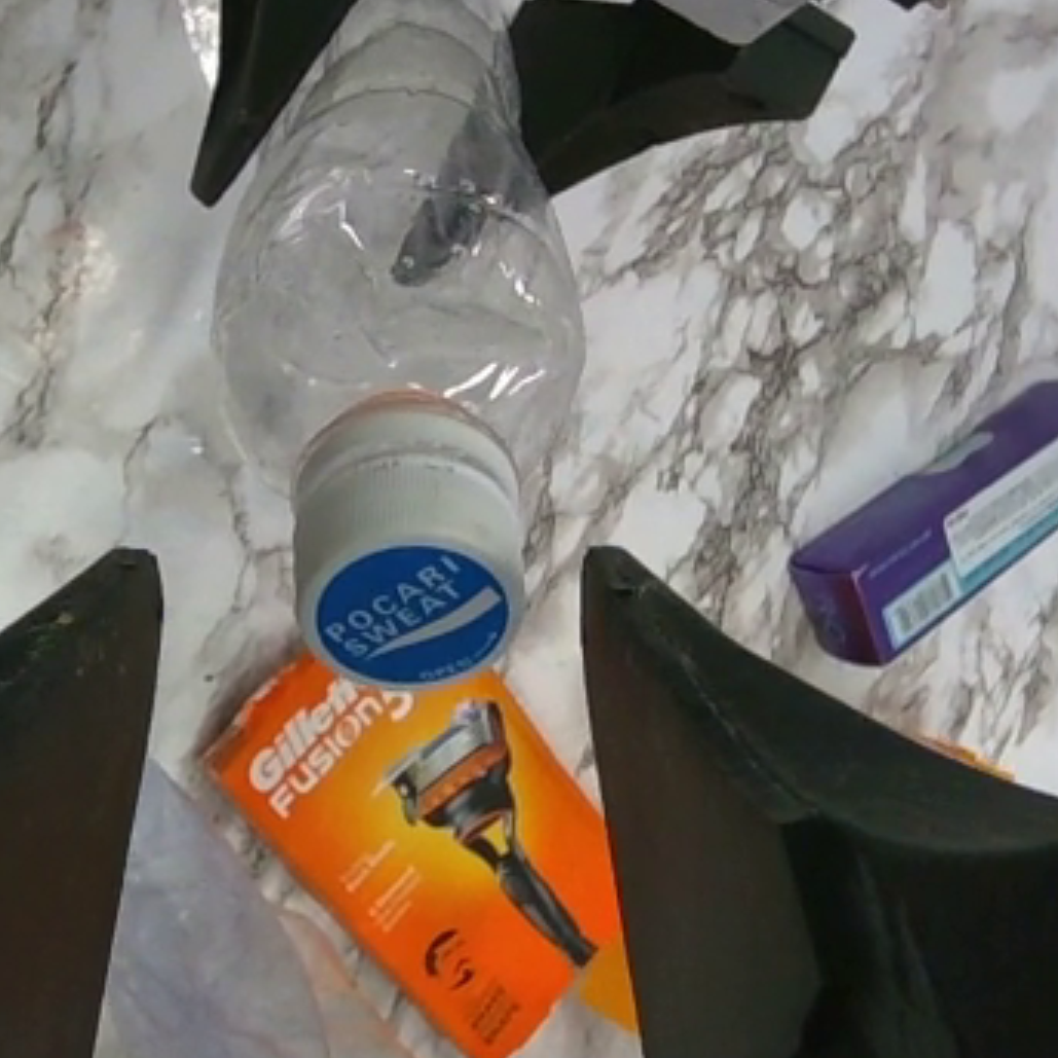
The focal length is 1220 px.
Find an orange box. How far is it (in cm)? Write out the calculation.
Position in the image: (424, 812)
Opposite edges: (352, 932), (555, 762)
Size in the image = √((555 - 352)² + (932 - 762)²) = 265 px
True size ≈ 9.9 cm
Depth = focal length · true size / size in the image = 1220 · 9.9 / 265 = 45.6 cm
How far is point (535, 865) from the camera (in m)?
0.47
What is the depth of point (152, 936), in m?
0.29
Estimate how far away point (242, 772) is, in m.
0.41
